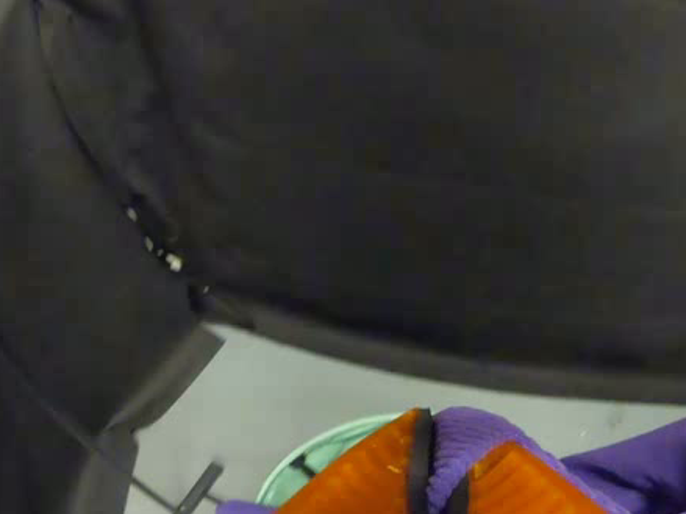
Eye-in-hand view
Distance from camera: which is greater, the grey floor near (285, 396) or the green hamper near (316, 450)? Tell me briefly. Probably the grey floor.
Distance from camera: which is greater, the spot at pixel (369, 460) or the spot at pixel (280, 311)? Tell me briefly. Probably the spot at pixel (280, 311).
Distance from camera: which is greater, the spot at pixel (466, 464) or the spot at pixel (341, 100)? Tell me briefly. Probably the spot at pixel (341, 100).
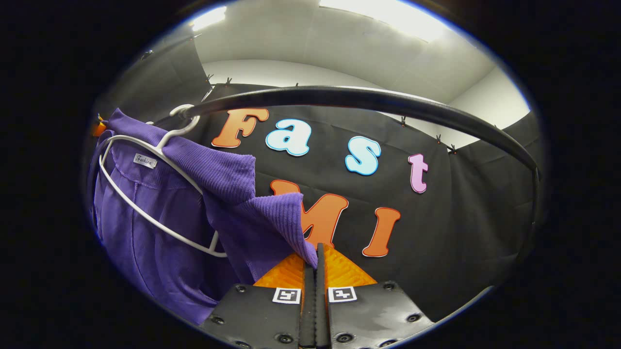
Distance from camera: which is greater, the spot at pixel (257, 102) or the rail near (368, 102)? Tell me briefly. Probably the spot at pixel (257, 102).
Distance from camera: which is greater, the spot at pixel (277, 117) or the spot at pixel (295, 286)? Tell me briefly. Probably the spot at pixel (277, 117).
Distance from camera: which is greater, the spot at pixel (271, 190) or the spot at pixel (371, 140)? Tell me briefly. Probably the spot at pixel (371, 140).
